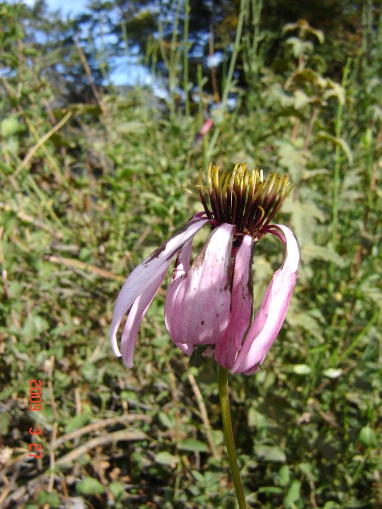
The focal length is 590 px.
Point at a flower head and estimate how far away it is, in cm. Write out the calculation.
Location: (217, 275)
Edges: (132, 365), (274, 173)
Apparent size = √((274 − 132)² + (365 − 173)²) = 239 px
True size ≈ 6.2 cm
Distance from the camera = focal length × true size ÷ apparent size = 590 × 6.2 ÷ 239 = 15.3 cm
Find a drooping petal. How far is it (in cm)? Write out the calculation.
Location: (270, 309)
Edges: (247, 373), (296, 239)
Apparent size = √((296 − 247)² + (373 − 239)²) = 143 px
True size ≈ 3.7 cm
Distance from the camera = focal length × true size ÷ apparent size = 590 × 3.7 ÷ 143 = 15.3 cm
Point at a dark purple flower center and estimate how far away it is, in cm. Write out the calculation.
Location: (243, 198)
Edges: (199, 192), (282, 202)
Apparent size = √((282 − 199)² + (202 − 192)²) = 84 px
True size ≈ 2.4 cm
Distance from the camera = focal length × true size ÷ apparent size = 590 × 2.4 ÷ 84 = 16.9 cm
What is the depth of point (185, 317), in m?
0.147
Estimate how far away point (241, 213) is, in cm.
17.2
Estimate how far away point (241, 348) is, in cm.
15.3
